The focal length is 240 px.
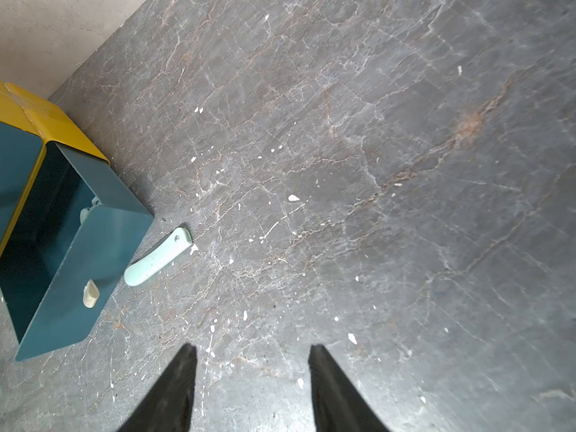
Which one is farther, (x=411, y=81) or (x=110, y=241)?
(x=110, y=241)

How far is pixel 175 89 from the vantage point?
27.5 centimetres

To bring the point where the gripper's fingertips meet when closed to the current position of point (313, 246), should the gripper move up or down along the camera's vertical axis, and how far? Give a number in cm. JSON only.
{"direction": "up", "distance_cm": 2.8}

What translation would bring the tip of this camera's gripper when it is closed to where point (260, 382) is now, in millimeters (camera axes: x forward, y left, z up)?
(97, 10, -73)

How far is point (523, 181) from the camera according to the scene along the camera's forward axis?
160 millimetres

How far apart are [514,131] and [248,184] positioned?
0.593ft

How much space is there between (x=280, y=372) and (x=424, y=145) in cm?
18.6

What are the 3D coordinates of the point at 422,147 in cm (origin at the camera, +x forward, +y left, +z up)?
(17.9, -9.0, 4.4)

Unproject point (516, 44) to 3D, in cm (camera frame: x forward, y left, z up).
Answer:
(17.1, -13.9, 9.8)

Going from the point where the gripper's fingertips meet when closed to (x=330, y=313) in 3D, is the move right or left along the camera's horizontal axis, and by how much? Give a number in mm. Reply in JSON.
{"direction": "right", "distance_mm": 42}

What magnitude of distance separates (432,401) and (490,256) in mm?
87

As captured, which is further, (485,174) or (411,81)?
(411,81)

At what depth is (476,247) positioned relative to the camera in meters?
0.16

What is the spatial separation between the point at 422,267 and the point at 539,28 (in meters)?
0.15

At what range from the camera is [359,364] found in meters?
0.17

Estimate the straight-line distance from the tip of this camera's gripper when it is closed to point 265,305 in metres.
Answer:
0.11

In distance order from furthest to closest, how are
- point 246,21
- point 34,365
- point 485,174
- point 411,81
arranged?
point 34,365 → point 246,21 → point 411,81 → point 485,174

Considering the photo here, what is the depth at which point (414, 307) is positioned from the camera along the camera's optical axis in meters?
0.17

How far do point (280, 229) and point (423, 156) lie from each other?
0.11 m

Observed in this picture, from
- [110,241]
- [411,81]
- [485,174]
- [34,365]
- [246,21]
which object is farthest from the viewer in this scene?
[34,365]

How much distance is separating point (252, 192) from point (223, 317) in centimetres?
10.8

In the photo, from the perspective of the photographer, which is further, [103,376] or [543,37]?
[103,376]

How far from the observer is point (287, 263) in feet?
0.65

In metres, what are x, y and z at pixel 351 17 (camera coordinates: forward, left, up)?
(0.210, -0.051, 0.154)

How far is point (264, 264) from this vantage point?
20.5 centimetres

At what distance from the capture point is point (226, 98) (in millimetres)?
245

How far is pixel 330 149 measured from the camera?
200 mm
